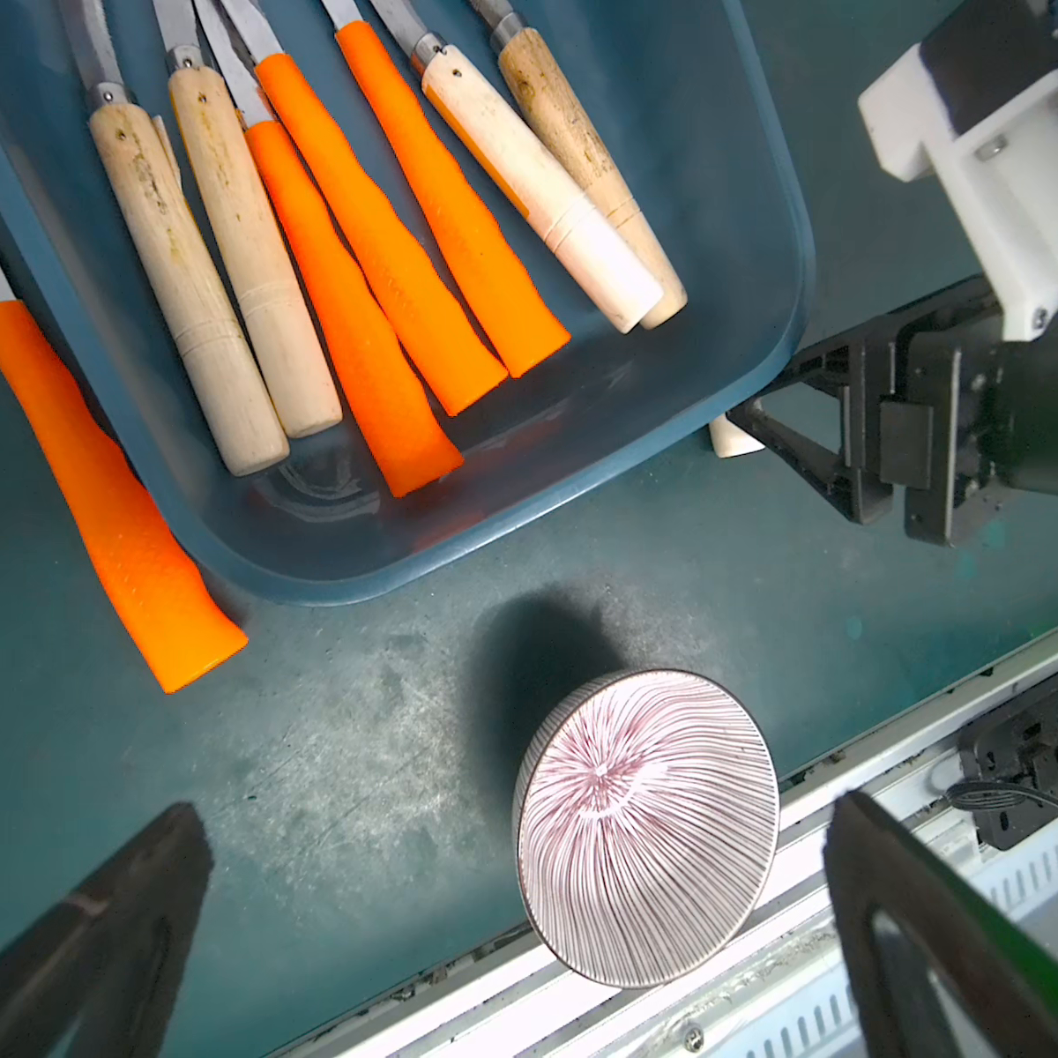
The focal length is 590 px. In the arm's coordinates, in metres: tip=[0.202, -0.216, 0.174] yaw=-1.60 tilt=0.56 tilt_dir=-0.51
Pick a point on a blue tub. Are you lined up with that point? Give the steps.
Blue tub: pixel (305, 531)
Going straight down, the gripper lands at: (389, 650)
Error right in the picture: about -0.034 m
Error up in the picture: about 0.049 m
Picture right, in the arm's axes = (cos(yaw), sin(yaw)) = (cos(-1.60), sin(-1.60)) = (-0.029, -1.000)
Picture up, in the arm's axes = (-sin(yaw), cos(yaw)) = (1.000, -0.029)
Move = error right * picture right + error up * picture up = -0.034 * (-0.029, -1.000) + 0.049 * (1.000, -0.029) = (0.050, 0.033) m
Target = tip + move = (0.202, -0.216) + (0.050, 0.033) = (0.252, -0.183) m
Distance to move = sqrt(0.050^2 + 0.033^2) = 0.060 m
Lined up (within 0.02 m)? 0.060 >= 0.02, so no
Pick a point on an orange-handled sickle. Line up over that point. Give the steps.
Orange-handled sickle: pixel (406, 438)
Going straight down, the gripper lands at: (389, 650)
Error right in the picture: about 0.004 m
Error up in the picture: about 0.083 m
Picture right, in the arm's axes = (cos(yaw), sin(yaw)) = (cos(-1.60), sin(-1.60)) = (-0.029, -1.000)
Picture up, in the arm's axes = (-sin(yaw), cos(yaw)) = (1.000, -0.029)
Move = error right * picture right + error up * picture up = 0.004 * (-0.029, -1.000) + 0.083 * (1.000, -0.029) = (0.083, -0.006) m
Target = tip + move = (0.202, -0.216) + (0.083, -0.006) = (0.285, -0.222) m
Distance to move = sqrt(0.083^2 + (-0.006)^2) = 0.083 m
Lined up already (within 0.02 m)? 0.083 >= 0.02, so no
